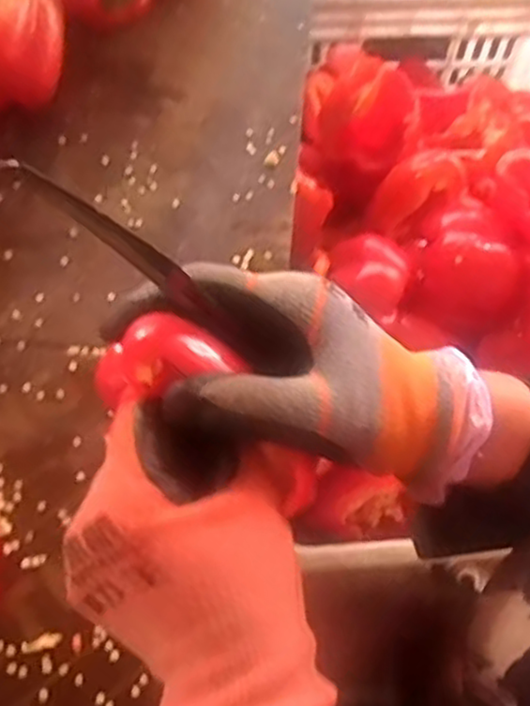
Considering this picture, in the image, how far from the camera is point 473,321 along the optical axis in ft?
1.716

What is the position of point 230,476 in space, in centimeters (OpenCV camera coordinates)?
(-1.3, 4.9, 27.9)

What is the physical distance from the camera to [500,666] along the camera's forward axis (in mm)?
279

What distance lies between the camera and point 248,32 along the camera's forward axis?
57.8cm

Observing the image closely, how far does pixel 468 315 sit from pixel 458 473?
244mm

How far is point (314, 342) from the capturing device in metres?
0.288

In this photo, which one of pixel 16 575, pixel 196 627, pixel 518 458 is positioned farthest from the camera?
pixel 16 575

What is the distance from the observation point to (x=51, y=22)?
50.6 centimetres

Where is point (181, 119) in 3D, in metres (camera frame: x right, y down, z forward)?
(-0.059, -0.167, 0.535)

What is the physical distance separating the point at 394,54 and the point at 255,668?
677 millimetres

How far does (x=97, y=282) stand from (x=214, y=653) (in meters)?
0.287

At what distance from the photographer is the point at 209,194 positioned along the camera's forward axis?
0.509 metres

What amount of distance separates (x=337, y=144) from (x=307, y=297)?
0.368 meters

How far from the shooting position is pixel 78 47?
576 mm

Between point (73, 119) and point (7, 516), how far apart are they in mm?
288

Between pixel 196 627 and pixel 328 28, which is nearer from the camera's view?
pixel 196 627

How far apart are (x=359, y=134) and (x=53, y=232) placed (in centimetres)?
27.0

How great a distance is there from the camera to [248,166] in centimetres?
51.8

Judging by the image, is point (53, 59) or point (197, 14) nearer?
point (53, 59)

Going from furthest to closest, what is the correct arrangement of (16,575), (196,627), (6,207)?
(6,207), (16,575), (196,627)

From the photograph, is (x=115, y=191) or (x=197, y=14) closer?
(x=115, y=191)

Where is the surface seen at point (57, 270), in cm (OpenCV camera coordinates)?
(-13.3, -5.2, 47.6)

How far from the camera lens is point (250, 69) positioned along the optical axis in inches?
22.12
